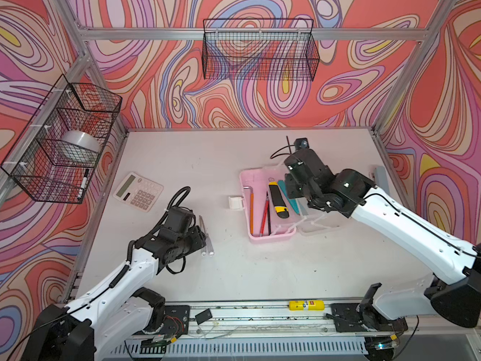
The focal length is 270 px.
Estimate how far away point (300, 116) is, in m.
1.234
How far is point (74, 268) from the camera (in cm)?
88.8
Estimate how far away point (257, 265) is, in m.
0.851
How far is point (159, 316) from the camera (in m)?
0.663
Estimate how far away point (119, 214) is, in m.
0.962
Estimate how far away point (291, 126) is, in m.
1.276
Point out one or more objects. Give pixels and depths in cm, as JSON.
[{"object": "silver tape roll", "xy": [78, 141], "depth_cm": 75.0}, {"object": "pink calculator", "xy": [136, 190], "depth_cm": 99.9}]
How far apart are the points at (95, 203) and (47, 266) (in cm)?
29.5
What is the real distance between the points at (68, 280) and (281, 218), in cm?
71.7
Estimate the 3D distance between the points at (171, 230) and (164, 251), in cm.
6.9
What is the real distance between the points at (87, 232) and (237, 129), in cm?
74.5
